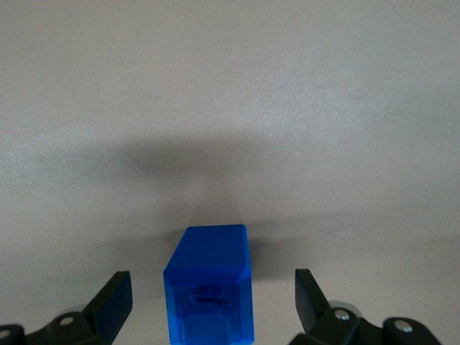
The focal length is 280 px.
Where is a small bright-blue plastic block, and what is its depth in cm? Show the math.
Location: (206, 274)
Endpoints: (165, 287), (251, 284)
Size in the image = √((251 - 165)² + (287 - 284)²) = 86 px
Actual size ≈ 4.5 cm
Distance = focal length · actual size / size in the image = 280 · 4.5 / 86 = 14.7 cm
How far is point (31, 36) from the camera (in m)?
0.193
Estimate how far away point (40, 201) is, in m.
0.207
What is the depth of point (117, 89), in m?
0.196
